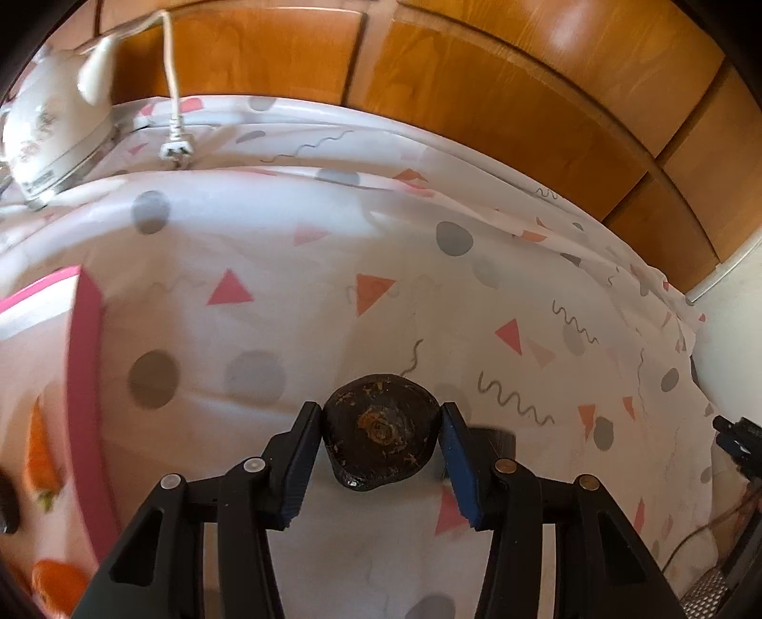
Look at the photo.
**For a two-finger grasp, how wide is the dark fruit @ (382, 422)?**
4.4 centimetres

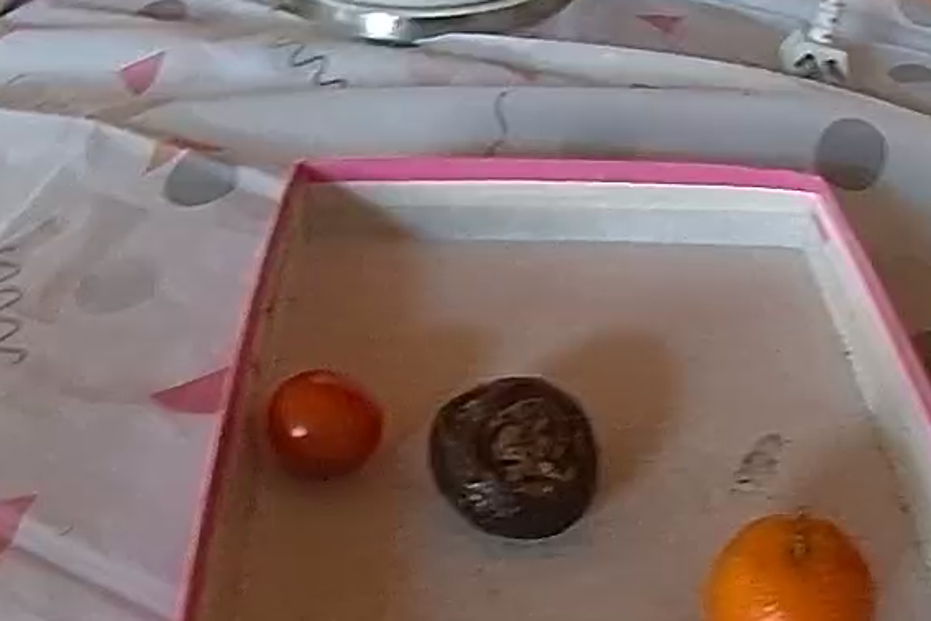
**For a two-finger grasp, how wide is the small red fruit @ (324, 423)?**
3.1 centimetres

